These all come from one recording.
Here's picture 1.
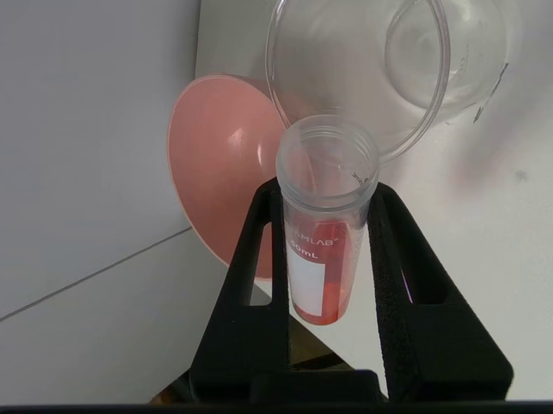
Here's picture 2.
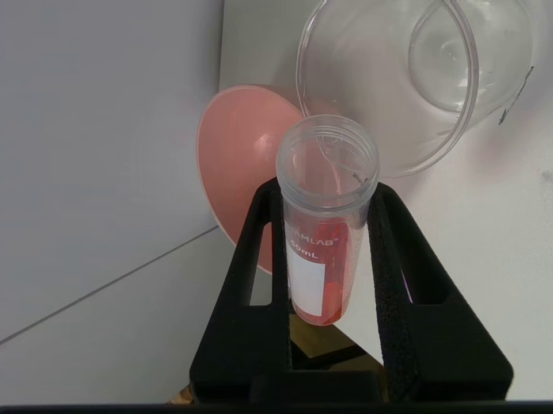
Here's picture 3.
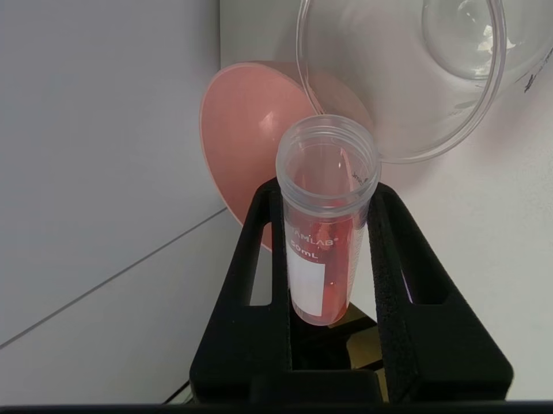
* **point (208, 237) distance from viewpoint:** 50 centimeters
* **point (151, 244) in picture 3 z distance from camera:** 42 centimeters
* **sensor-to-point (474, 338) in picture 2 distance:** 7 centimeters
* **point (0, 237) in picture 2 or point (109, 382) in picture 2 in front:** point (0, 237) in picture 2
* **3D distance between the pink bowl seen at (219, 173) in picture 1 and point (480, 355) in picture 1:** 28 centimeters
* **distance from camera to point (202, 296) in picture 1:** 62 centimeters
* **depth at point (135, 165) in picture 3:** 35 centimeters
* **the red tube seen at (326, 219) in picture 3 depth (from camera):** 11 centimeters
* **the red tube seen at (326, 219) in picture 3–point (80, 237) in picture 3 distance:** 30 centimeters
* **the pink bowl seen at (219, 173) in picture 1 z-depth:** 32 centimeters
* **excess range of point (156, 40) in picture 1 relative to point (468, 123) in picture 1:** 10 centimeters
